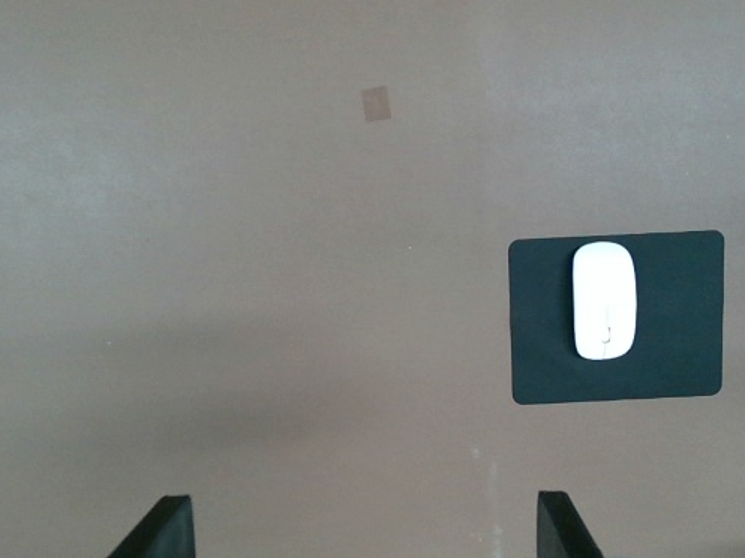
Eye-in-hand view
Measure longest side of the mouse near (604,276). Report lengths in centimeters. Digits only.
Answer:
11.2
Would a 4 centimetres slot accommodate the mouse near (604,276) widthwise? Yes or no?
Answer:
No
